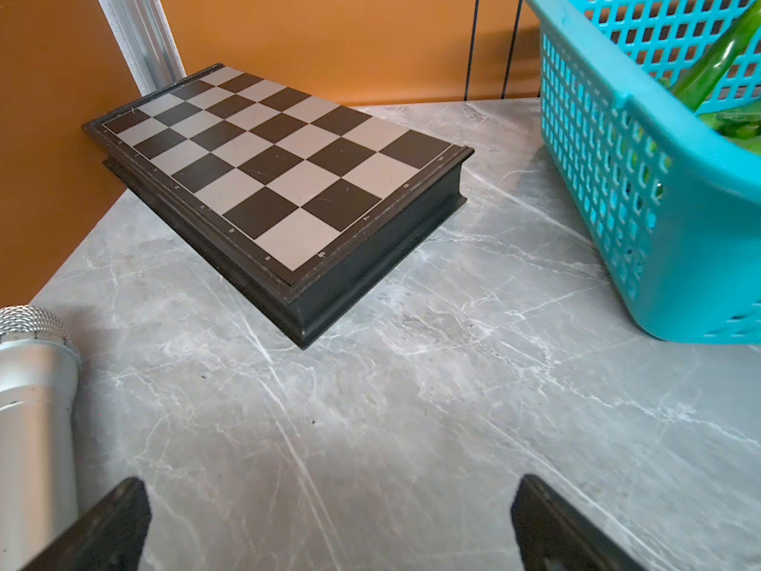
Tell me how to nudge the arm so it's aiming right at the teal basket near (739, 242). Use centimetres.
13.2 cm to the right, 4.4 cm up.
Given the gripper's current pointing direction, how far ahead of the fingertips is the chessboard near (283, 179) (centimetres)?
18.8 cm.
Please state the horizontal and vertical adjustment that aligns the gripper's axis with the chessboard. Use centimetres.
3.3 cm to the left, 3.3 cm up.
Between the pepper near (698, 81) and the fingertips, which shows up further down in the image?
The fingertips.
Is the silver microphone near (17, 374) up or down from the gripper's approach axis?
Down.
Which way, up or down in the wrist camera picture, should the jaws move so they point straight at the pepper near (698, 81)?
Up.
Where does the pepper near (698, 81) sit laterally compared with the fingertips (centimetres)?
22.2 cm to the right.
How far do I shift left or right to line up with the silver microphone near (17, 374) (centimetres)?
13.9 cm to the left.
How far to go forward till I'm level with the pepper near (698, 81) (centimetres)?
19.4 cm.
